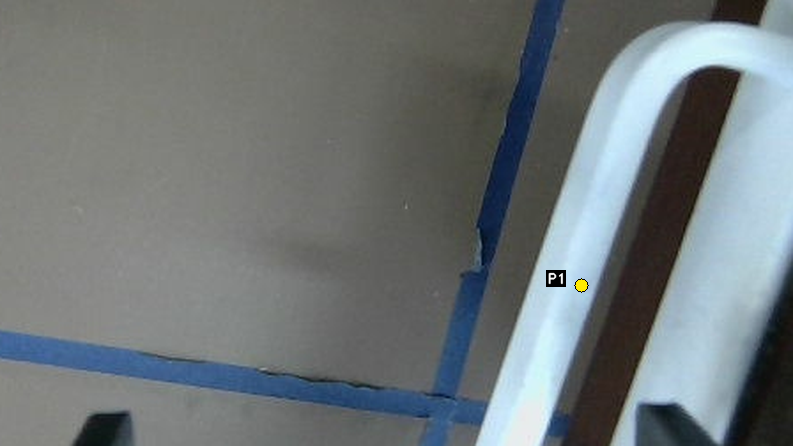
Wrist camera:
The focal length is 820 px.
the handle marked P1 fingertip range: 4.9 cm
